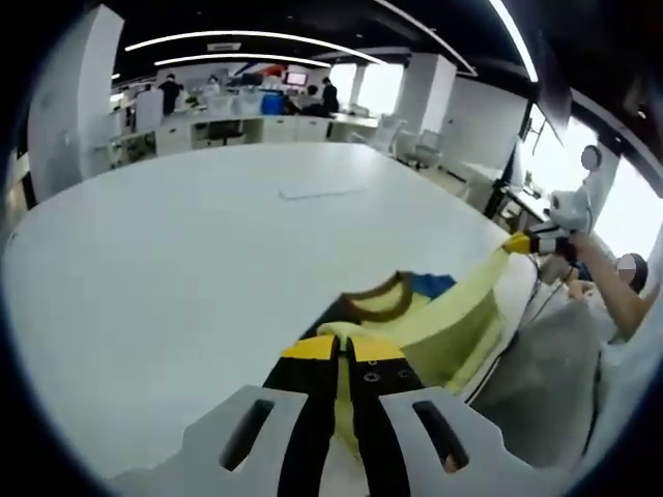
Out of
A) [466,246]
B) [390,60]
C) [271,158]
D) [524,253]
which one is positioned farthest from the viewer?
[390,60]

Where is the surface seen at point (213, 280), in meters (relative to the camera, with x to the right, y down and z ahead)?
(-0.197, 0.058, 0.300)

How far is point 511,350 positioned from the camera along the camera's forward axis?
27.6cm

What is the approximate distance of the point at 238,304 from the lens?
277 millimetres

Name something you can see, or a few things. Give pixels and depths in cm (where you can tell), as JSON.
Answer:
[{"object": "white table", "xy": [176, 247], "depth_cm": 32.8}, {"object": "pale yellow garment", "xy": [440, 316]}, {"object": "brown collar", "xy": [381, 298], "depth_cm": 33.9}]

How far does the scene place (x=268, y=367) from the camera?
0.717ft

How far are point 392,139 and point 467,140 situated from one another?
2866mm

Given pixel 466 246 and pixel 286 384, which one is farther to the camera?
pixel 466 246

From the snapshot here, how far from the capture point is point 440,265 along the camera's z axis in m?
0.443

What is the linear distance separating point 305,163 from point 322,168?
7.8 cm

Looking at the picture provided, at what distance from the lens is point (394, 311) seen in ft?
1.047

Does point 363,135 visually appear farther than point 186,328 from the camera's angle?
Yes

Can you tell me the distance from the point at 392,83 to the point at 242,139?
13.811 ft

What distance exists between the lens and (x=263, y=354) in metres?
0.230

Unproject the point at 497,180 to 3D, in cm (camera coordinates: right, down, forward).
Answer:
(77.6, -30.5, 84.6)

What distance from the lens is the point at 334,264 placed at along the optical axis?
0.385m

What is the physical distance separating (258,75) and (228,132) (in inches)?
111.67

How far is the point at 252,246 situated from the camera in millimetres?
379
